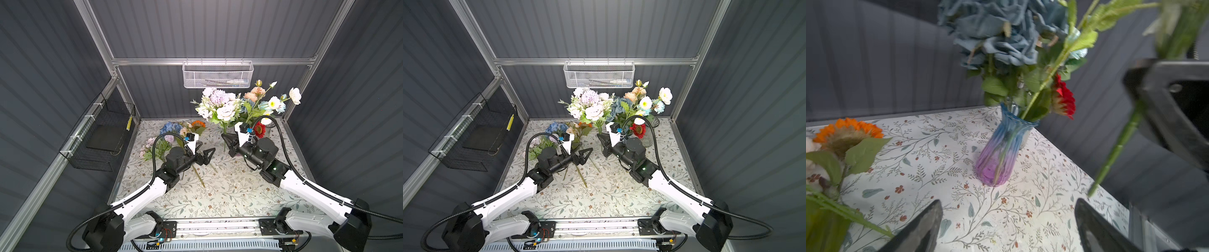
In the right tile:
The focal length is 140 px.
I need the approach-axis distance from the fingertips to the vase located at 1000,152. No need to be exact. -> Approx. 9 inches.
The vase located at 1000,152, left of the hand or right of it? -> It's left for the vase located at 1000,152.
